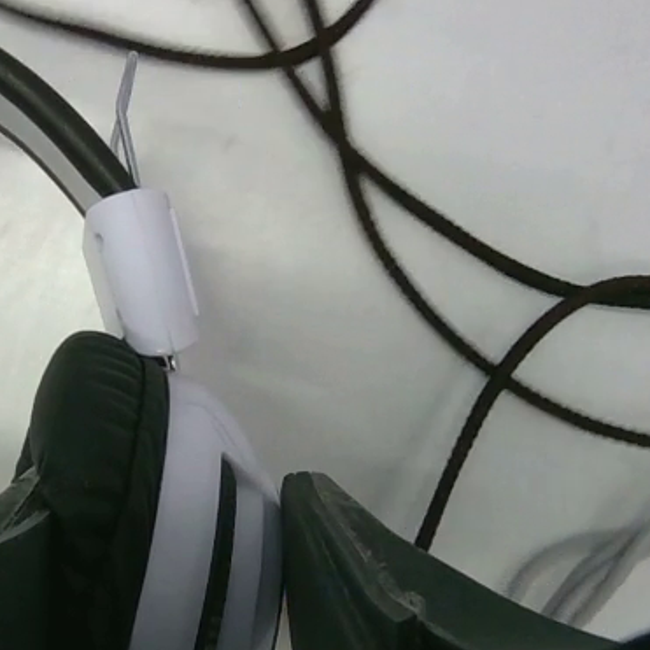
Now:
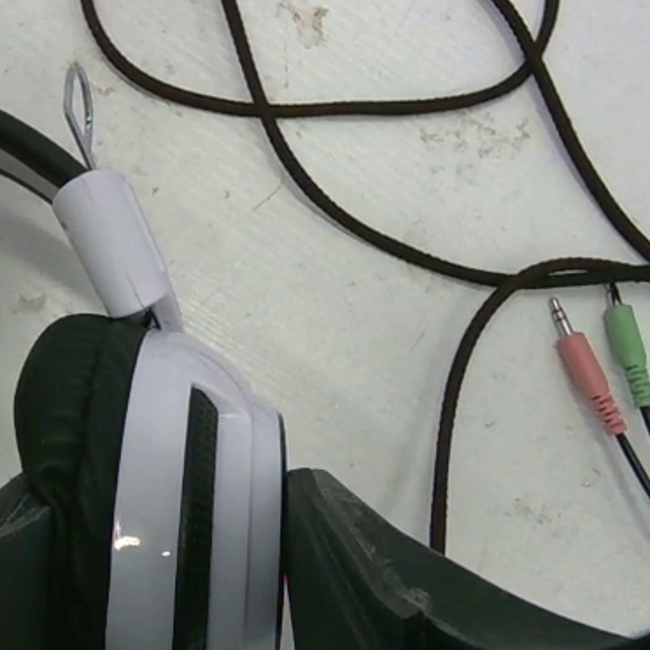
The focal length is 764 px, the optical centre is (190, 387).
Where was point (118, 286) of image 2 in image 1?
moved
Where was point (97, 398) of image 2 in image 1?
moved
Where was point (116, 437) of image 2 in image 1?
moved
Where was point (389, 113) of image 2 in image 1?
hidden
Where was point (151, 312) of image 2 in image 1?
moved
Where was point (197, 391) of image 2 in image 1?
moved
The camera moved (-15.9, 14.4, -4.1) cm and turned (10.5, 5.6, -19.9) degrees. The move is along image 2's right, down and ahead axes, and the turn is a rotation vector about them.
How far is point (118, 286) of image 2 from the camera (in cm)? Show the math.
In image 1: it moved, so can't triangulate
Depth ≈ 15.7 cm
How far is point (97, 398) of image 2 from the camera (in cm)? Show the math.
In image 1: it moved, so can't triangulate
Depth ≈ 13.1 cm
